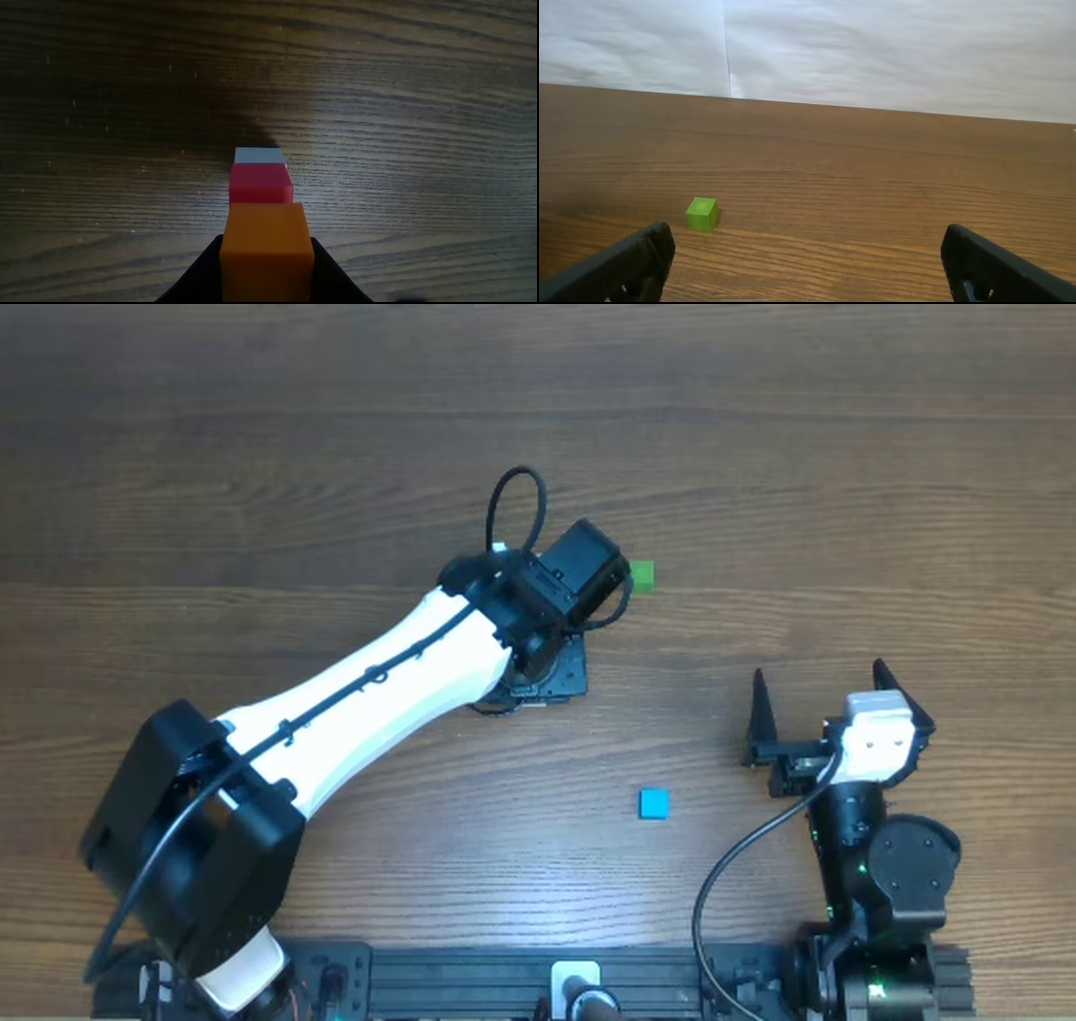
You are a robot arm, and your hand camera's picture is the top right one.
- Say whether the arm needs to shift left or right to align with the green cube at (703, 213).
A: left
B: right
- A
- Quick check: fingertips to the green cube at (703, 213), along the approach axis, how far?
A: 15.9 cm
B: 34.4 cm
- A
